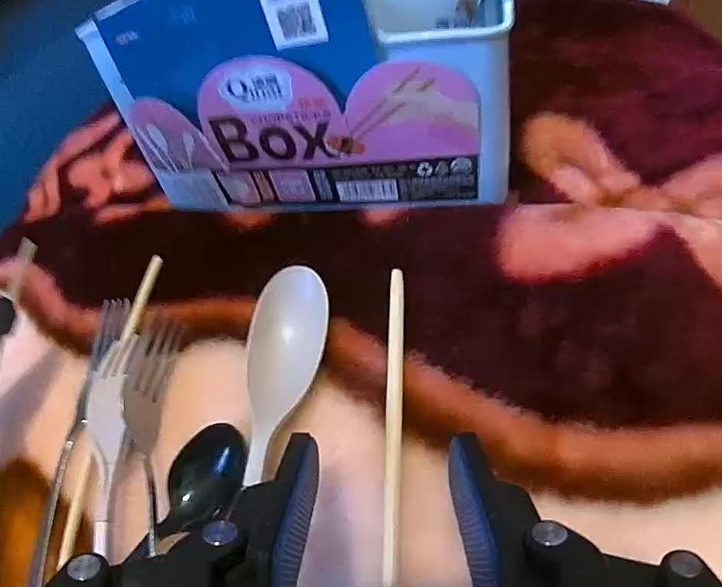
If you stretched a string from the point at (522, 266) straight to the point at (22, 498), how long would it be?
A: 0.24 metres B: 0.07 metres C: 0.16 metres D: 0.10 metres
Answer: A
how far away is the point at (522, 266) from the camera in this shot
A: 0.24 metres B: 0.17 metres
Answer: B
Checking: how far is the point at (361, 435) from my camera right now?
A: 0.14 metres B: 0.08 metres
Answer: A
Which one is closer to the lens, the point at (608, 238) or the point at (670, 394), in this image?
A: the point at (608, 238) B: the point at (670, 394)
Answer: B
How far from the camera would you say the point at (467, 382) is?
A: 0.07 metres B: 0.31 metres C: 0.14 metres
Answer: C
